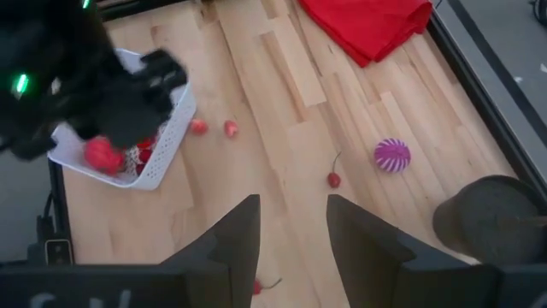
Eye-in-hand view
<question>Tell the distance of the fingers tips to the stemmed cherry. Tell me briefly.</question>
<answer>The Euclidean distance from the gripper fingertips to the stemmed cherry is 35.4 cm.</answer>
<question>How far is the spiky purple ball from my fingertips? Tell me briefly.</question>
<answer>The straight-line distance between the gripper tips and the spiky purple ball is 37.0 cm.</answer>
